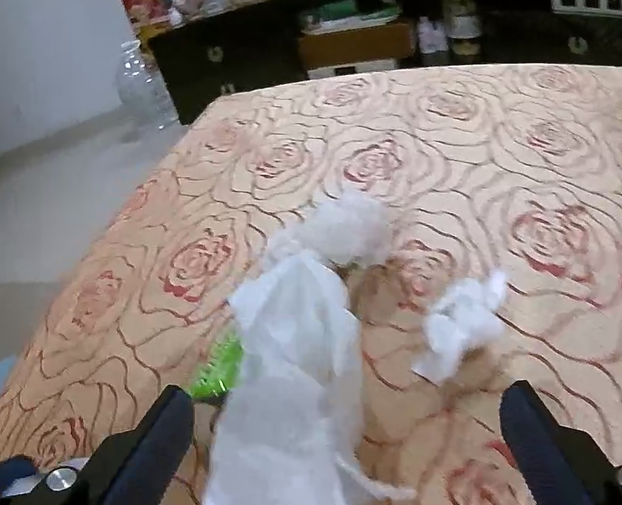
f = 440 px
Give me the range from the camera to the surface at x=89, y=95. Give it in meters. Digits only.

2.098

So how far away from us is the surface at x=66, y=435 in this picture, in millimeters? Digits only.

238

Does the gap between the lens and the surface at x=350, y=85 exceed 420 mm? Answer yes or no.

yes

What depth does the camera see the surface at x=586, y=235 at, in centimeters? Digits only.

24.9

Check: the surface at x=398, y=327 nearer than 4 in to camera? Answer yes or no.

no

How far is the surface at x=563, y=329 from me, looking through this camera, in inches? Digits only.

8.1

